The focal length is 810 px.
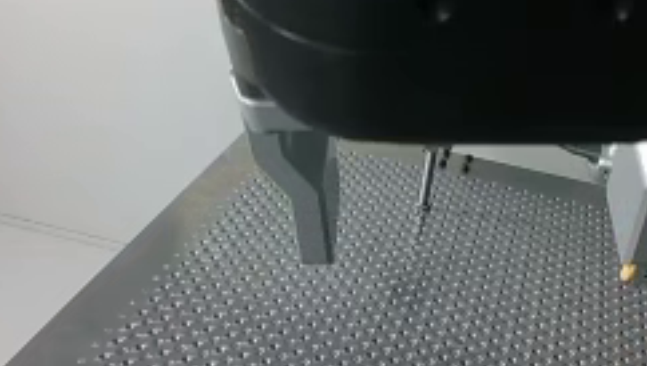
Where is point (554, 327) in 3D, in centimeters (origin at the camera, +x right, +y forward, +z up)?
(21.8, 74.7, -13.7)

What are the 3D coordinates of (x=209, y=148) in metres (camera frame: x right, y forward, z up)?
(-0.245, 1.812, 0.075)

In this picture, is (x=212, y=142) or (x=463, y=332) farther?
(x=212, y=142)

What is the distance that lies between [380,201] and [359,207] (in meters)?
0.030

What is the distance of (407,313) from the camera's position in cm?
75.0

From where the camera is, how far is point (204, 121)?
1785 millimetres

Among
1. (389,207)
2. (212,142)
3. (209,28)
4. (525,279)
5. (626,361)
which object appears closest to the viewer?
(626,361)

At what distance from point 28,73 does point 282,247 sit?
4.054ft

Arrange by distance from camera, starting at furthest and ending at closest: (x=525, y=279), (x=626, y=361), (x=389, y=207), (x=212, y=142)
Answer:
(x=212, y=142) → (x=389, y=207) → (x=525, y=279) → (x=626, y=361)

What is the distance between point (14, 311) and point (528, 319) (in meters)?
1.395

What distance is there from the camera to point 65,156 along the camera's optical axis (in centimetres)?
194.5

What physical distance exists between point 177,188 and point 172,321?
47.13 inches

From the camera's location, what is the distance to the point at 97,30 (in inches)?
69.28

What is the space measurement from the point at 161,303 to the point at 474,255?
1.055ft

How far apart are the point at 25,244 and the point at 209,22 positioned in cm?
77.6

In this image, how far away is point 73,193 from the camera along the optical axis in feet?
6.523

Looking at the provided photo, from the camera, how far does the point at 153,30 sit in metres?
1.718

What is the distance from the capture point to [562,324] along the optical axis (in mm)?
754

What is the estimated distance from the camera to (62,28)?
1784 mm

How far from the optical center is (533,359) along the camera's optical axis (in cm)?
70.7

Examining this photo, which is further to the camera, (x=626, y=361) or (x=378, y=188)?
(x=378, y=188)

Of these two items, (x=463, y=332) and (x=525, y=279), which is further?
(x=525, y=279)

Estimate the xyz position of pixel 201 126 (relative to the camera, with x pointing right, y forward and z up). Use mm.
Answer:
(-259, 1794, 120)
